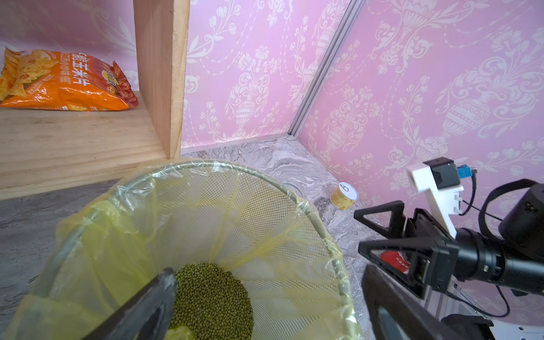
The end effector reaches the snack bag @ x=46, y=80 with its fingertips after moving 29.2 centimetres to the left, 7.0 centimetres up and 20.6 centimetres forward.
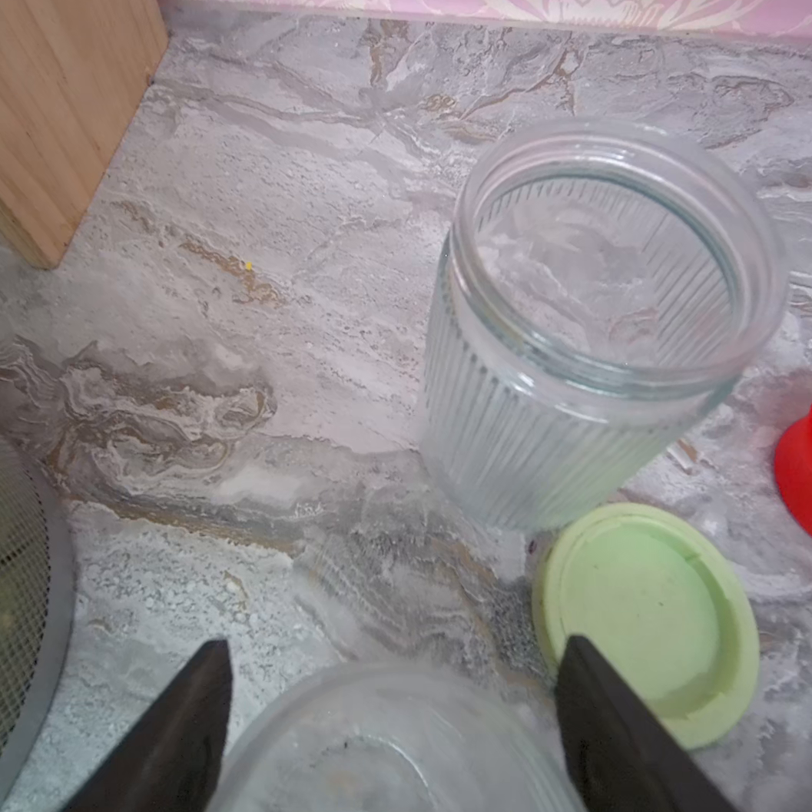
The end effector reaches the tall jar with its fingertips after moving 3.7 centimetres to the right, 4.5 centimetres up and 4.4 centimetres forward.
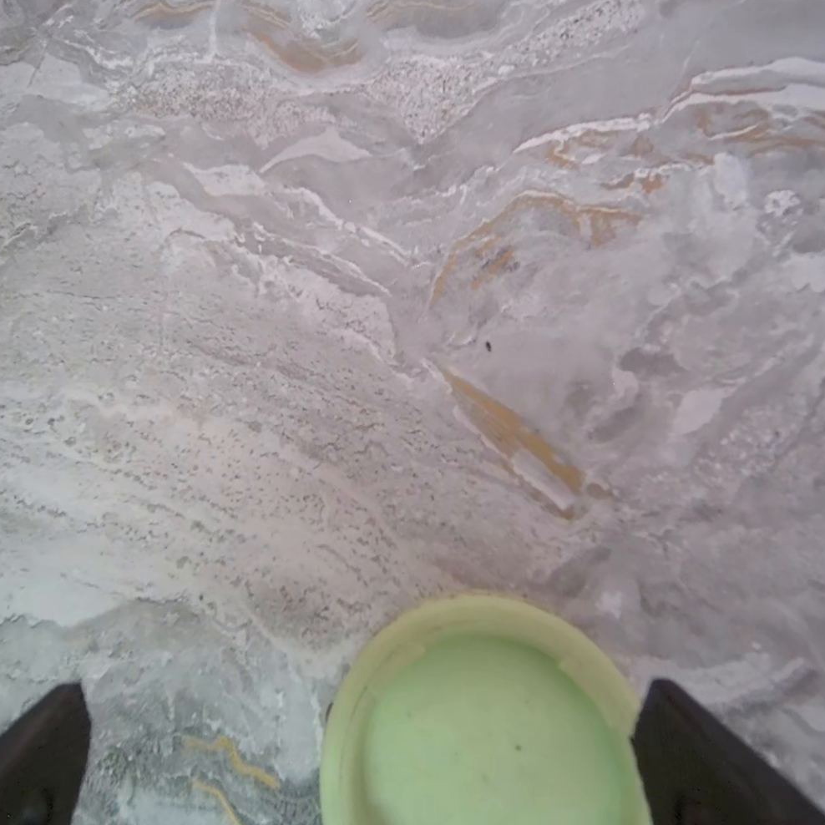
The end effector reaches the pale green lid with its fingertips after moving 3.0 centimetres to the right, 5.0 centimetres down and 2.2 centimetres forward.
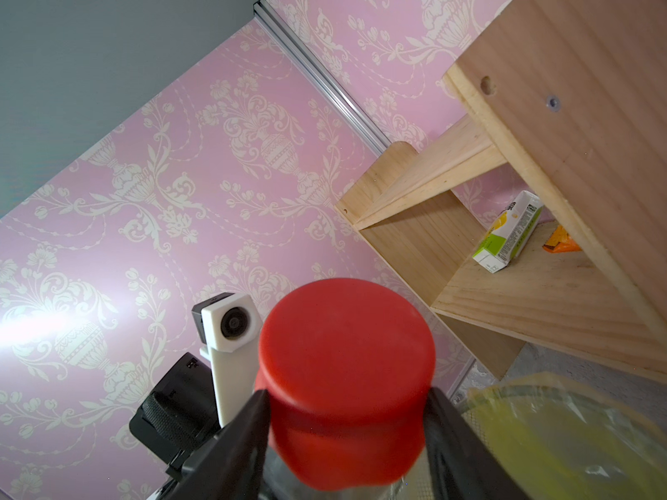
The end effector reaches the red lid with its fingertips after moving 0.1 centimetres to the right, 1.9 centimetres up and 0.6 centimetres forward.
